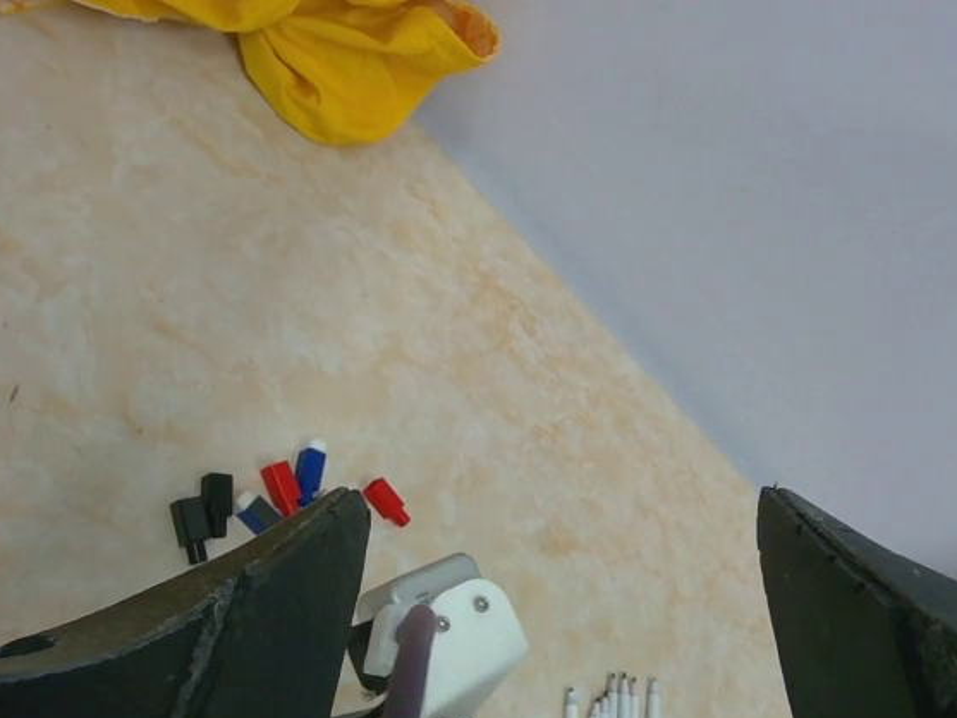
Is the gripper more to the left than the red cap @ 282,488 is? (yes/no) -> No
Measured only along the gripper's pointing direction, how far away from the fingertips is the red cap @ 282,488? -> 15 centimetres
